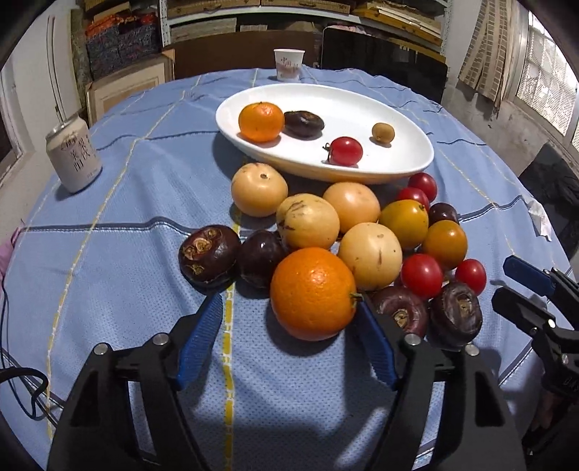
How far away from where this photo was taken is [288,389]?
0.313ft

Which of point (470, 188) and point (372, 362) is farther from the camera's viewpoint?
point (470, 188)

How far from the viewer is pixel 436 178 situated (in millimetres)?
212

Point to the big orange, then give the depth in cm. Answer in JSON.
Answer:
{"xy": [313, 294], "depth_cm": 9.1}

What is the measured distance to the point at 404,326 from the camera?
3.96 inches

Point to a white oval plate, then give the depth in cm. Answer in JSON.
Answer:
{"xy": [398, 170], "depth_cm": 15.3}

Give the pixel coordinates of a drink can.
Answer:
(74, 159)

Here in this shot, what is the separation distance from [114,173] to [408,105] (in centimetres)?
55.2

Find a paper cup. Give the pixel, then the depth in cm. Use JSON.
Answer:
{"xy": [288, 69], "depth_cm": 40.8}

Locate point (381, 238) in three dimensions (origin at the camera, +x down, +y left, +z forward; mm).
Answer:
(0, -54, 119)

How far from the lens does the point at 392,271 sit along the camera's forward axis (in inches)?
4.60

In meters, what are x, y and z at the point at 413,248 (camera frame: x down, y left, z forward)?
(0.007, -0.091, 0.142)

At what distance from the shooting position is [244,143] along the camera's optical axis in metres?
0.163

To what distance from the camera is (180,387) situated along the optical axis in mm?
56

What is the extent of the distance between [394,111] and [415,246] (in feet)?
0.795

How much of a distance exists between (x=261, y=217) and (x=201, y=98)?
34.1 centimetres

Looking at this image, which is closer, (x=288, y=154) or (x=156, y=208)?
(x=156, y=208)

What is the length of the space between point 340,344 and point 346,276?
0.146 ft

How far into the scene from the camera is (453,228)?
12.7cm

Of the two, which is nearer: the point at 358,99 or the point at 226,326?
the point at 226,326

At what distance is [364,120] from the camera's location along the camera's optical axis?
280mm
